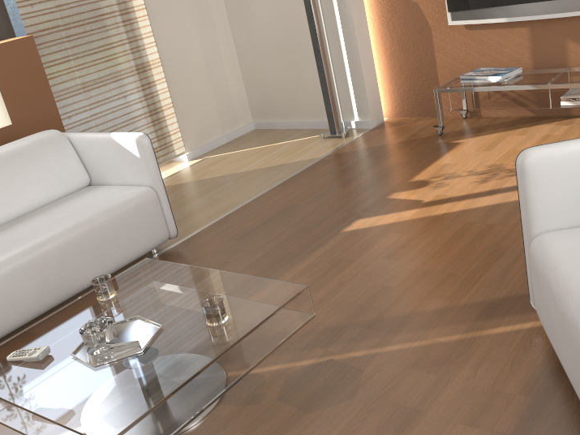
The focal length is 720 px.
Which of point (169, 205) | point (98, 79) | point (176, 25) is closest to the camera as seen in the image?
point (169, 205)

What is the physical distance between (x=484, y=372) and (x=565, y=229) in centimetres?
54

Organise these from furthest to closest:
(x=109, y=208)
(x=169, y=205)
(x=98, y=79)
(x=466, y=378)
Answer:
(x=98, y=79), (x=169, y=205), (x=109, y=208), (x=466, y=378)

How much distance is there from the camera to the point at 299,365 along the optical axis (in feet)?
8.62

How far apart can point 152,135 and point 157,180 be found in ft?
5.35

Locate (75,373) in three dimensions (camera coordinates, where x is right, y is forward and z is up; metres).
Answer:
(-0.68, 2.32, -0.50)

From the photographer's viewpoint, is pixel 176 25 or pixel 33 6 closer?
pixel 33 6

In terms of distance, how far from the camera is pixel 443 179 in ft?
13.4

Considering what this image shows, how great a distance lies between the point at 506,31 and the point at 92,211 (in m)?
2.93

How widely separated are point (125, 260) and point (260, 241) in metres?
0.70

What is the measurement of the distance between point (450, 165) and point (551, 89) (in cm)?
102

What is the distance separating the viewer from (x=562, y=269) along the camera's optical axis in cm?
208

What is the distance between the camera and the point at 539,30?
15.1 feet

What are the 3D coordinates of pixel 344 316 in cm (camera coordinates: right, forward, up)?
(22, 288, -40)

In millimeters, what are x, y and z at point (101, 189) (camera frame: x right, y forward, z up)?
(-1036, 4018, 154)

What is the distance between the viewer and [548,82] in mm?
4252

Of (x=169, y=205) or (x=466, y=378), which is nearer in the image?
(x=466, y=378)

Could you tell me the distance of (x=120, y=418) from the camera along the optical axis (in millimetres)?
2028

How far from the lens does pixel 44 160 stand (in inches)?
158

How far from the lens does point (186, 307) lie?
8.49ft

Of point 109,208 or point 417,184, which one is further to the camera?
point 417,184

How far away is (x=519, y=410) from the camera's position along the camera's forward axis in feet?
6.99

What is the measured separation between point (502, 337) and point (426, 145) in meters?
2.42
